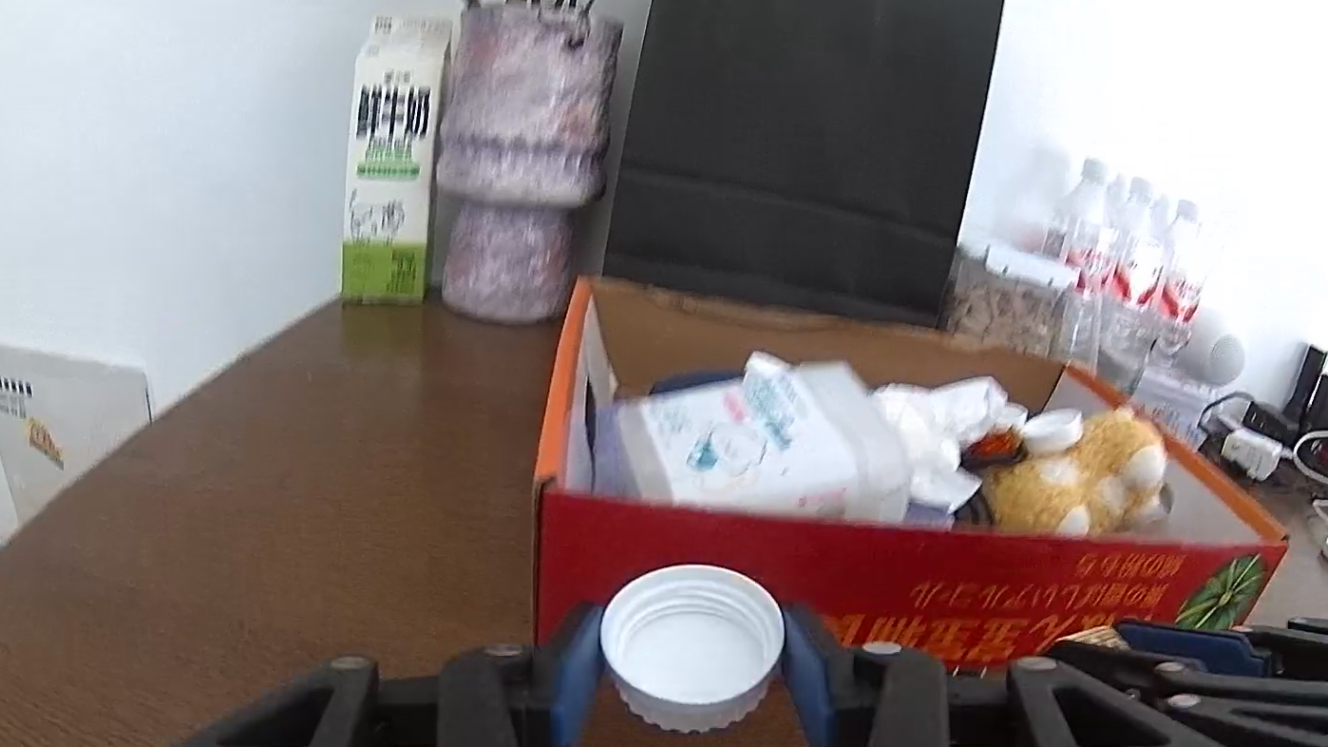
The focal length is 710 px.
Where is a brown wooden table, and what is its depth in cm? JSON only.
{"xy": [255, 492], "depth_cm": 27.6}
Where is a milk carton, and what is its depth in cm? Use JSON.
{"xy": [390, 177], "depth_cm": 49.4}
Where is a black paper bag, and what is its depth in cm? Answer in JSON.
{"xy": [798, 133], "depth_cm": 47.0}
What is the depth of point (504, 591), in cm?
25.6
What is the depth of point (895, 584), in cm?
21.4
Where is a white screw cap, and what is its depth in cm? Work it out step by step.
Location: (692, 646)
Edges: (692, 565), (692, 732)
Apparent size = 732 − 565 = 167 px
Real size ≈ 3.3 cm
Depth = focal length × real size / apparent size = 710 × 3.3 / 167 = 14.0 cm
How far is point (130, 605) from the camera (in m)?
0.196
